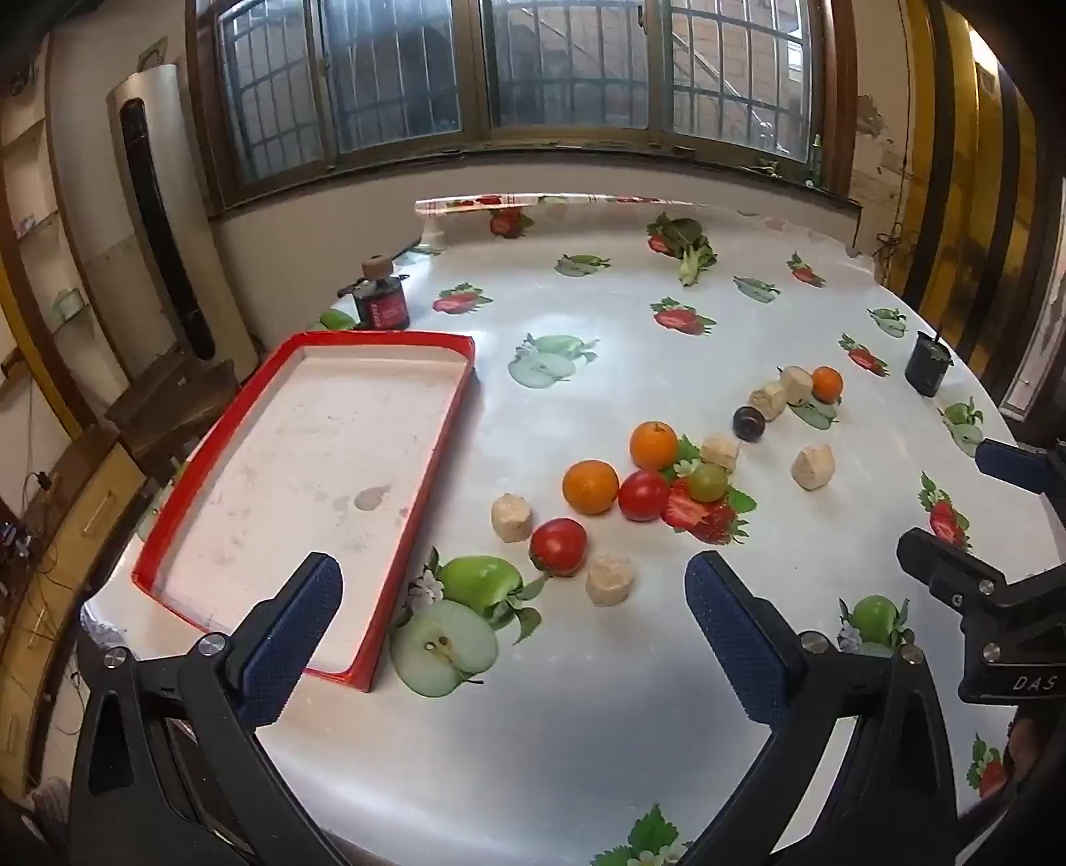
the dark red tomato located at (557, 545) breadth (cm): 3.2
